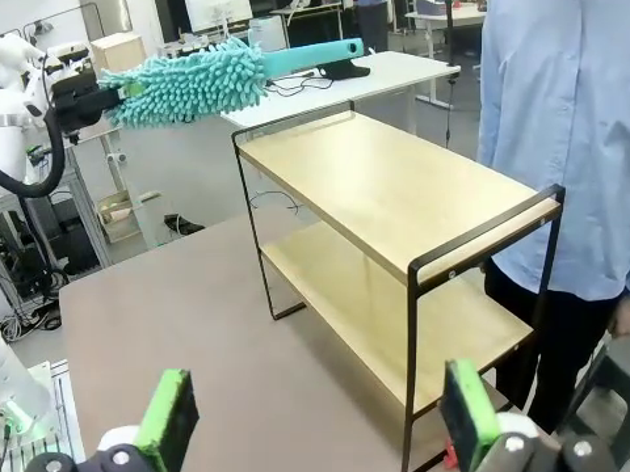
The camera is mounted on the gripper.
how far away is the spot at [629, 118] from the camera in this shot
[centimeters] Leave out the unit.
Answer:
52.8
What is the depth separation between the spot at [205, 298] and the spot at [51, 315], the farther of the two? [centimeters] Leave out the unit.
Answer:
137.2
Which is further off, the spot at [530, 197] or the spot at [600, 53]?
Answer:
spot at [600, 53]
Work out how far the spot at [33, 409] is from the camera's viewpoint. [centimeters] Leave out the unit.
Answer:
83.3
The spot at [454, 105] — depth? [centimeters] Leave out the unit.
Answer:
389.7
